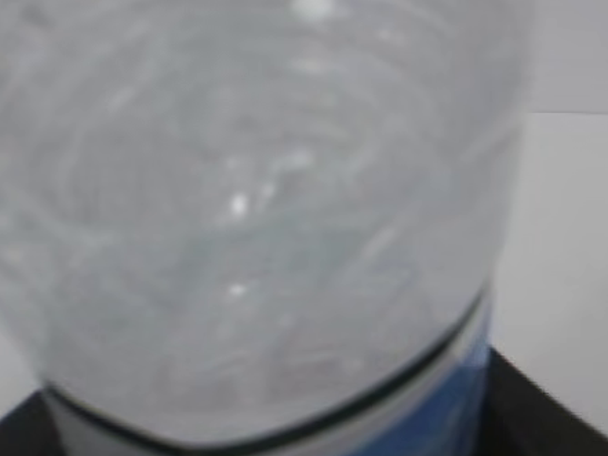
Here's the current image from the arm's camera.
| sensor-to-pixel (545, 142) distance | 44.0 cm. |
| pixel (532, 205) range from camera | 38.8 cm. |
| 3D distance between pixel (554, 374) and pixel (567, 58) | 23.4 cm. |
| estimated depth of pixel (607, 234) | 36.5 cm. |
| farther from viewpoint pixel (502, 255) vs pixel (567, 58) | Pixel (567, 58). |
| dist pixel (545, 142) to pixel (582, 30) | 7.2 cm. |
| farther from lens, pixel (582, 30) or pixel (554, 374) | Pixel (582, 30). |
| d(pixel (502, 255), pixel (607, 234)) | 5.9 cm. |
